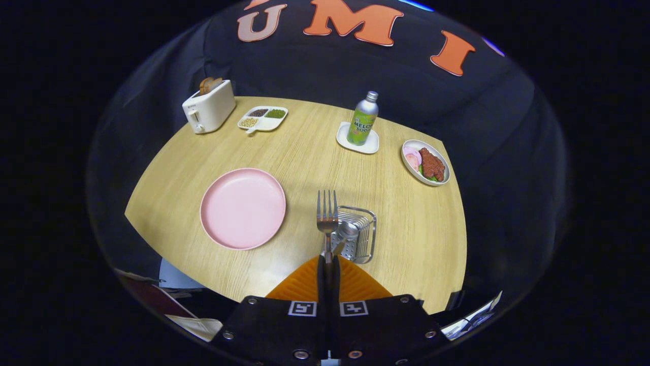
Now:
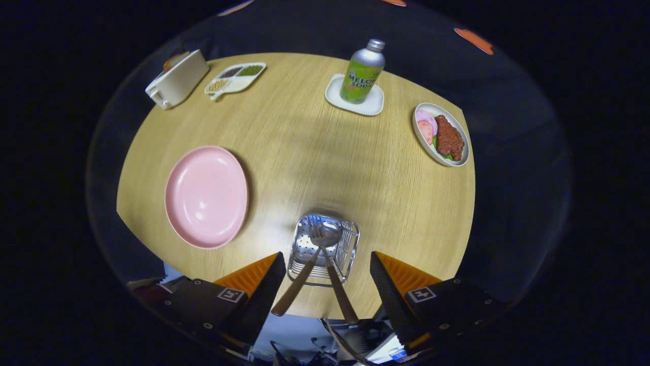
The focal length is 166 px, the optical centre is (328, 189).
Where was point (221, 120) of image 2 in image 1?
[256, 151]
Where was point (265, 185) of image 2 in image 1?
[297, 202]
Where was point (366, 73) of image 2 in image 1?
[366, 120]
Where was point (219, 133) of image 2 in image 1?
[255, 162]
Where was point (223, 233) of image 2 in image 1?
[257, 238]
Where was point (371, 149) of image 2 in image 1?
[374, 177]
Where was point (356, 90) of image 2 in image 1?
[359, 134]
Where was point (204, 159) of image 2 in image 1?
[244, 177]
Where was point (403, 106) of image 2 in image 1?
[394, 144]
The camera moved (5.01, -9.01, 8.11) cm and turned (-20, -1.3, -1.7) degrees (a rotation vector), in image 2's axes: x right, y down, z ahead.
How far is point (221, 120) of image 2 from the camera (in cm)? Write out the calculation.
Match in image 1: (256, 151)
Lens distortion: too large to triangulate
Depth ~ 28.3 cm
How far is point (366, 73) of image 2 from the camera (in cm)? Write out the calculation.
Match in image 1: (366, 120)
Lens distortion: too large to triangulate
Depth ~ 22.3 cm
